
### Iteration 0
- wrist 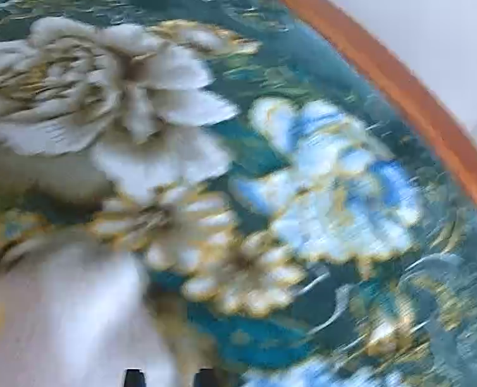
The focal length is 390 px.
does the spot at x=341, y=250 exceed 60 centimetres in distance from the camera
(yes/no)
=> No.

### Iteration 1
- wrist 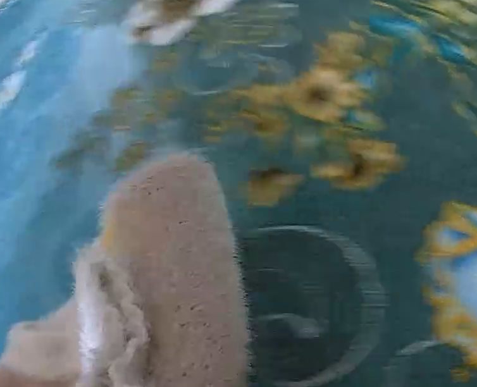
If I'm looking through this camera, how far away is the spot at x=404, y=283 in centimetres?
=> Around 16.8 centimetres.
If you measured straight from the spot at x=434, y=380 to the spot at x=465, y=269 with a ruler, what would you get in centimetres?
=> Around 5.1 centimetres.

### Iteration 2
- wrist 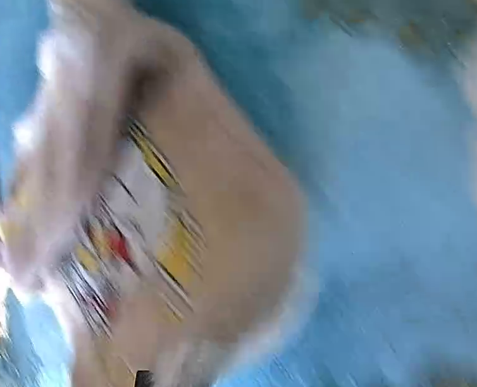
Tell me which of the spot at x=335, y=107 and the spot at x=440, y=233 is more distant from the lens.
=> The spot at x=335, y=107.
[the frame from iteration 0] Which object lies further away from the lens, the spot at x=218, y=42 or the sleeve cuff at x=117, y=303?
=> The spot at x=218, y=42.
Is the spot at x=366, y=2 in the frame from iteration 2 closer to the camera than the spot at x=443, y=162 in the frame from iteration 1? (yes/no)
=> Yes.
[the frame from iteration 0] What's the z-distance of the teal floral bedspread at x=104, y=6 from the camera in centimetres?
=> Around 39.4 centimetres.
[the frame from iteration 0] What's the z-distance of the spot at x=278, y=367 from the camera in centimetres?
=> Around 22.0 centimetres.
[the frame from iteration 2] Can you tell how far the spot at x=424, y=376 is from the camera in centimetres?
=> Around 14.1 centimetres.
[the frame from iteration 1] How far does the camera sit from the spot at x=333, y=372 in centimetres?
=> Around 16.5 centimetres.
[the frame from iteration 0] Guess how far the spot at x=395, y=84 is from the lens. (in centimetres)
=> Around 49.4 centimetres.
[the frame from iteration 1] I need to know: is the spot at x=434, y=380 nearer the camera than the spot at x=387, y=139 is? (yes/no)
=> Yes.
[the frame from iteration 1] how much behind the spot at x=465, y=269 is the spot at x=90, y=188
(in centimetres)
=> Around 16.4 centimetres.
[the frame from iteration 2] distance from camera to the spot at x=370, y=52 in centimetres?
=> Around 15.9 centimetres.
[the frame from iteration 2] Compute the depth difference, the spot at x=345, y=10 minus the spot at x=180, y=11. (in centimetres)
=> Around -7.2 centimetres.
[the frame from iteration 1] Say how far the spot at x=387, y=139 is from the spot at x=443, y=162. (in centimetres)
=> Around 3.4 centimetres.
